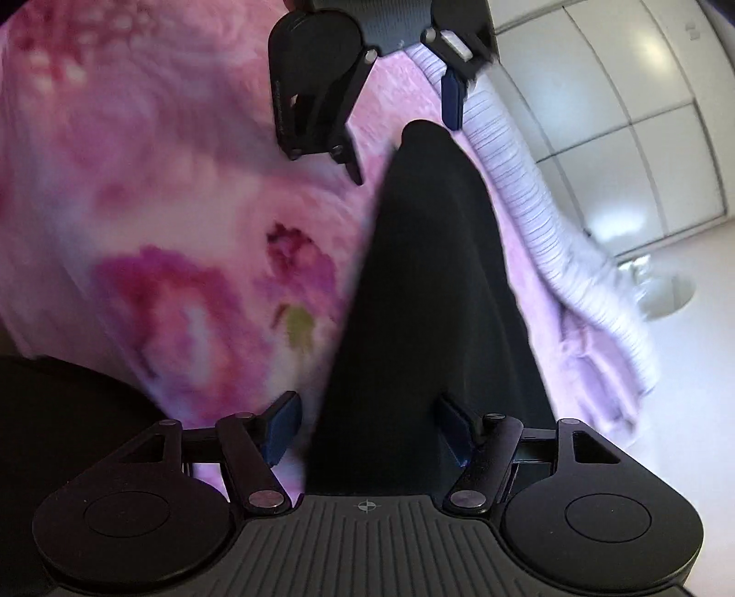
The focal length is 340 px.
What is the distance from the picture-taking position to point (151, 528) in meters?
0.041

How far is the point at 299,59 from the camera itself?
5.30 inches

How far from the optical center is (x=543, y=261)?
77.8 cm

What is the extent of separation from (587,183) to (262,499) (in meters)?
2.348

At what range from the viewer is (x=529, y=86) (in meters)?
1.543

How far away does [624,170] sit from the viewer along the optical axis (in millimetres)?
1554

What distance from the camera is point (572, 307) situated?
30.95 inches

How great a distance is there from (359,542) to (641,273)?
3.783ft

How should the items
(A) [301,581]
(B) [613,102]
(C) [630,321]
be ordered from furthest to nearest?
(B) [613,102], (C) [630,321], (A) [301,581]

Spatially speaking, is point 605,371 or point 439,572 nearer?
point 439,572

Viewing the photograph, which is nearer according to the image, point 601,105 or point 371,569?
point 371,569

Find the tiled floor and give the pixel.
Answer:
(643, 138)

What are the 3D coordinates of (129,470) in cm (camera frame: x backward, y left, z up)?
(-5.4, 5.2, -3.3)

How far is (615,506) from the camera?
0.045 m

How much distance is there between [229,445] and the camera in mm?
74

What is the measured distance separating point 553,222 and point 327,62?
30.96 inches

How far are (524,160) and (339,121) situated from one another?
0.753 m

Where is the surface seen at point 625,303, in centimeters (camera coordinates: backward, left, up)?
(-74.8, -69.6, 3.9)
